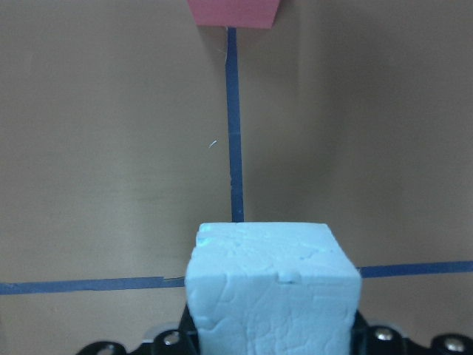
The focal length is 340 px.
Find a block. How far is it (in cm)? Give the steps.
Location: (273, 288)
Edge pixels: (186, 288), (360, 288)
Apparent size = 360 - 186 = 174 px
True size: about 6.0 cm
Depth = focal length * true size / apparent size = 340 * 6.0 / 174 = 11.7 cm
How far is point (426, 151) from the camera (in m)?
0.279
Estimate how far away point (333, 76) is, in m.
0.271
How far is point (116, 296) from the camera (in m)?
0.290
